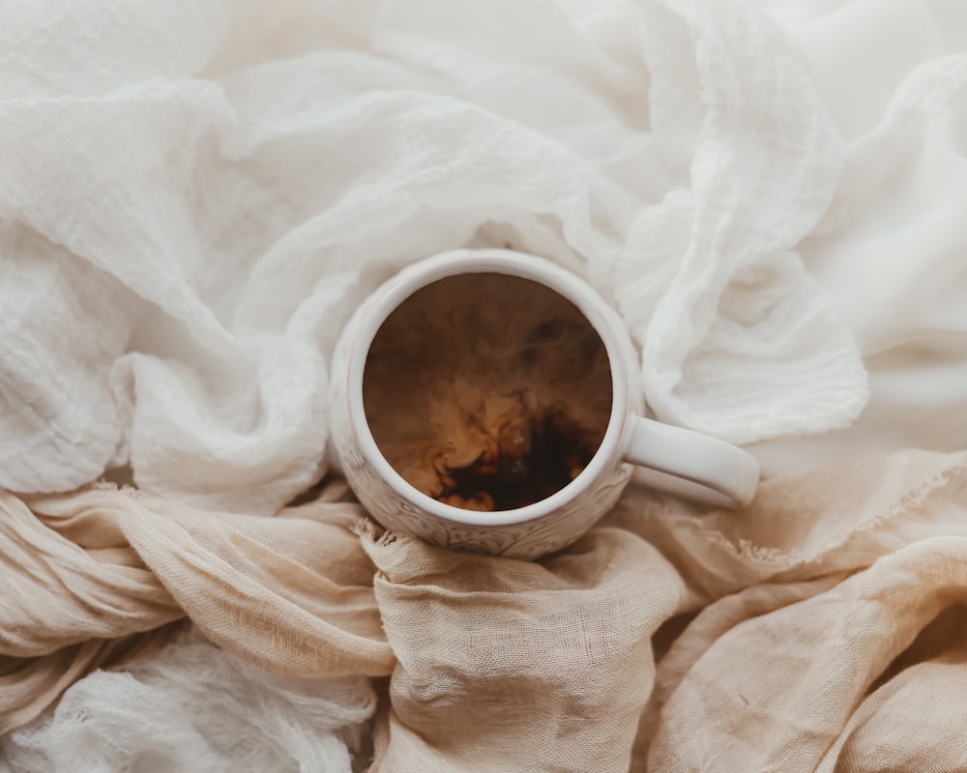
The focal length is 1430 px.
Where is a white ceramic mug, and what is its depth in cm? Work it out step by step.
Position in the image: (570, 501)
Edges: (332, 386), (755, 481)
Apparent size = √((755 - 332)² + (481 - 386)²) = 434 px
Actual size ≈ 12.4 cm
Distance = focal length × actual size / apparent size = 1430 × 12.4 / 434 = 40.9 cm
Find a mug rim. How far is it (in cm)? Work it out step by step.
Position in the image: (506, 268)
Edges: (457, 250), (521, 521)
Apparent size = √((521 - 457)² + (521 - 250)²) = 278 px
Actual size ≈ 7.9 cm
Distance = focal length × actual size / apparent size = 1430 × 7.9 / 278 = 40.6 cm
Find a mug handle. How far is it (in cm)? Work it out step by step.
Position in the image: (692, 464)
Edges: (631, 442), (755, 487)
Apparent size = √((755 - 631)² + (487 - 442)²) = 132 px
Actual size ≈ 3.7 cm
Distance = focal length × actual size / apparent size = 1430 × 3.7 / 132 = 40.1 cm
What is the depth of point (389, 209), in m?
0.46
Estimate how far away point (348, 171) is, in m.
0.47
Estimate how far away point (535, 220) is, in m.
0.47
